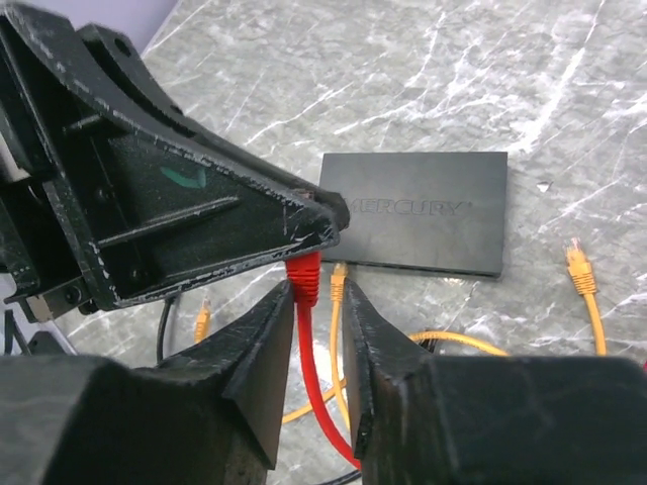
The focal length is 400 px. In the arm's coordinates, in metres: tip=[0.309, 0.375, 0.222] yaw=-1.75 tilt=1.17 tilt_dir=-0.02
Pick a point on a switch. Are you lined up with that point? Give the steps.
Switch: pixel (425, 212)
Going straight down, the gripper lands at: (316, 289)
Error right in the image ≈ 0.021 m
Error up in the image ≈ 0.087 m
Image right, in the arm's axes = (cos(yaw), sin(yaw)) = (cos(-1.75), sin(-1.75)) = (-0.178, -0.984)
Image up, in the arm's axes = (-sin(yaw), cos(yaw)) = (0.984, -0.178)
Move = error right × image right + error up × image up = 0.021 × (-0.178, -0.984) + 0.087 × (0.984, -0.178) = (0.082, -0.036) m
Target = tip + move = (0.309, 0.375) + (0.082, -0.036) = (0.391, 0.339) m
Length of the move = √(0.082² + (-0.036)²) = 0.090 m
Lined up (within 0.02 m)? 0.090 ≥ 0.02, so no
